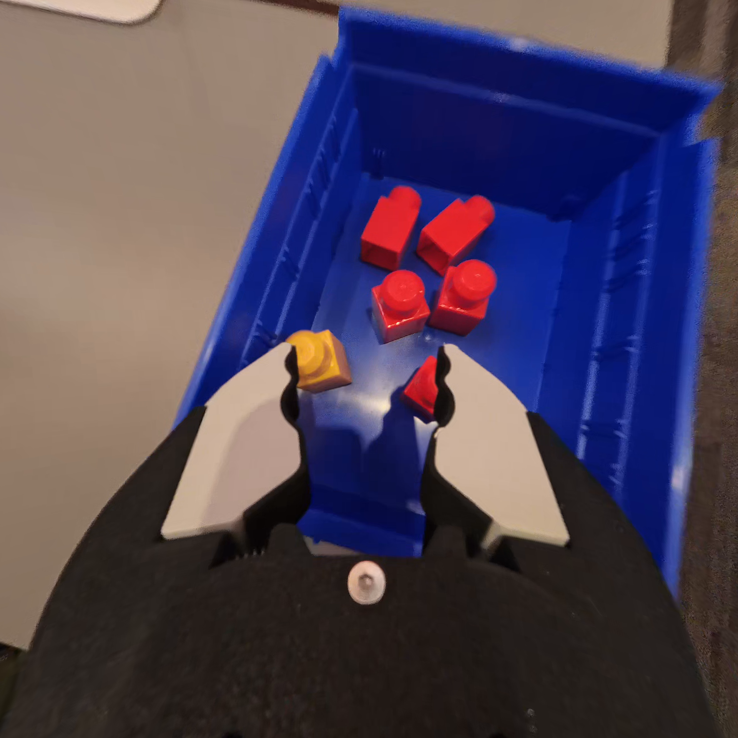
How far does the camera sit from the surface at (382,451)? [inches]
~9.0 in.
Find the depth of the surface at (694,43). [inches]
~48.0 in.
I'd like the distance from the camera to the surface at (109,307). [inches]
~10.0 in.
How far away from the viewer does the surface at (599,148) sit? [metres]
~0.205 m.
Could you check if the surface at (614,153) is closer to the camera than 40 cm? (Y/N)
Y.
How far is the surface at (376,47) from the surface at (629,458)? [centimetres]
~27.1 cm.
